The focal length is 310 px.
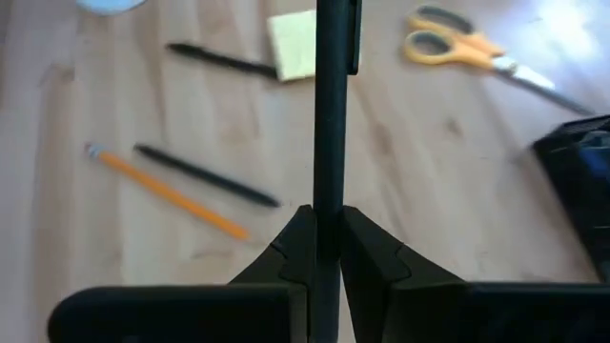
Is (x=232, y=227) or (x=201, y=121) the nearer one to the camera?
(x=232, y=227)

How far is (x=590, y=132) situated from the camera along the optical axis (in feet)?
0.808

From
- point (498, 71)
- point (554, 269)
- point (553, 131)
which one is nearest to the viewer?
point (554, 269)

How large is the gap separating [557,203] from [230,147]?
0.283 meters

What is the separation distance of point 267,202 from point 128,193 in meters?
0.124

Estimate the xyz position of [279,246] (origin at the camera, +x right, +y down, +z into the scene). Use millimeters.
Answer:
(-6, 19, 75)

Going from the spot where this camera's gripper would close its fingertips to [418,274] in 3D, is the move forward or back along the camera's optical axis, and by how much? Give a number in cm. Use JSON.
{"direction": "back", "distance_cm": 4.7}

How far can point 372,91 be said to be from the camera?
0.301 meters

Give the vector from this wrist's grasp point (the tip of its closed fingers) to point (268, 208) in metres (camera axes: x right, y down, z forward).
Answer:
(-0.040, 0.015, 0.152)

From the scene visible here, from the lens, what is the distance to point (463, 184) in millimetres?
263

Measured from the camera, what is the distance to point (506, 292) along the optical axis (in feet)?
0.116

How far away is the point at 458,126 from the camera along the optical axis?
28.4cm

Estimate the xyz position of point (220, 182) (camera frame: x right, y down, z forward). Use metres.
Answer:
(-0.071, 0.012, 0.267)

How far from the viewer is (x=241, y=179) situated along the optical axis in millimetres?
272

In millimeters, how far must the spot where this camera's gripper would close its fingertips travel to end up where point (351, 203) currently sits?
154

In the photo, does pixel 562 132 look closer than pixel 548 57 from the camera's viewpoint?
Yes

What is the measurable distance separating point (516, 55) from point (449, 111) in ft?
0.337

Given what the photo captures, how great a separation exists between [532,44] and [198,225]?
14.66 inches

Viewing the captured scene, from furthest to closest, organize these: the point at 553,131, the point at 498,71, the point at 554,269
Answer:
the point at 498,71 > the point at 553,131 > the point at 554,269

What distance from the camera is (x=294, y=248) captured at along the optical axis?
7.4 centimetres

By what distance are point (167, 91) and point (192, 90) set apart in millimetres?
25

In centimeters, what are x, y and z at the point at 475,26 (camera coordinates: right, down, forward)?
(18.4, -15.2, 32.8)

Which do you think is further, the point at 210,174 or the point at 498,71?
the point at 498,71

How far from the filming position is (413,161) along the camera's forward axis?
10.74 inches

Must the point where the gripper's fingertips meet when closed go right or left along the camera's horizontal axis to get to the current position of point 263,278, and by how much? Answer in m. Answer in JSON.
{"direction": "left", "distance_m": 0.018}

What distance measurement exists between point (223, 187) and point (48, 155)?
0.174 m

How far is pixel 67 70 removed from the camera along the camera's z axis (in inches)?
12.78
